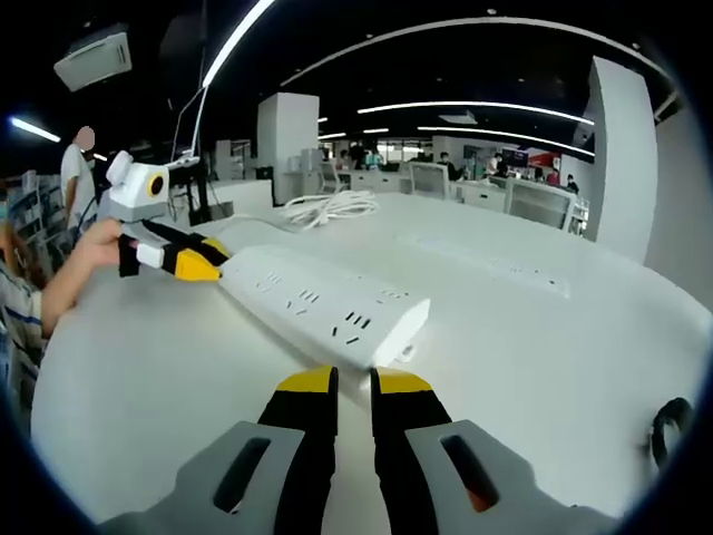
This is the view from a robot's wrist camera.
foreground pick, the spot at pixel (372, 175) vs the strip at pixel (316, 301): strip at pixel (316, 301)
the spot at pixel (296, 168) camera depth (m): 4.43
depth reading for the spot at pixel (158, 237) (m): 0.19
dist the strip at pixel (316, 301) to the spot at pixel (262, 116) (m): 5.55
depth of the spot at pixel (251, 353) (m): 0.16
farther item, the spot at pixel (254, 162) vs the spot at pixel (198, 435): spot at pixel (254, 162)
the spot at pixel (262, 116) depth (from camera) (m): 4.14
